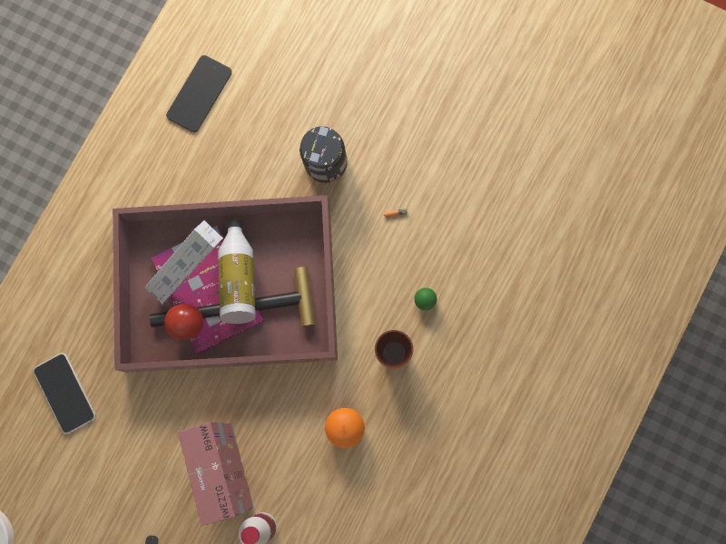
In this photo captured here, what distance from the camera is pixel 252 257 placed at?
1.813m

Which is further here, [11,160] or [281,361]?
[11,160]

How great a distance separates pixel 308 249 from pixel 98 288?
0.408 m

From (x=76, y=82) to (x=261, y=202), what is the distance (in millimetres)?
1345

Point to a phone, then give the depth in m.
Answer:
(64, 393), 1.831 m

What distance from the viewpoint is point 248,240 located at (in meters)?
1.872

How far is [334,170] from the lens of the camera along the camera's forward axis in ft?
5.946

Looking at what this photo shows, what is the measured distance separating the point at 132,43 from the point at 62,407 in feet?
4.711

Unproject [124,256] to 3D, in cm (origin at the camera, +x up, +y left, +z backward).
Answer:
(3.0, 44.9, -184.3)

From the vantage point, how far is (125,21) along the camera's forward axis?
2922 millimetres

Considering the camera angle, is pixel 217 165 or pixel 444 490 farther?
pixel 217 165

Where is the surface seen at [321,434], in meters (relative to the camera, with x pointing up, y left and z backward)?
(-0.301, 0.076, -1.809)

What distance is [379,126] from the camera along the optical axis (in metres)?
1.902

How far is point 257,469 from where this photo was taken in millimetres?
1803

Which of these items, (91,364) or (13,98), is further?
(13,98)

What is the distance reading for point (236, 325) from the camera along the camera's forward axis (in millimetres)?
1828

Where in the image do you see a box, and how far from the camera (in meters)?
(215, 471), 1.600 meters

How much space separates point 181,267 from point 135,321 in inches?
7.15

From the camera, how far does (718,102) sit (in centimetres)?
188.4
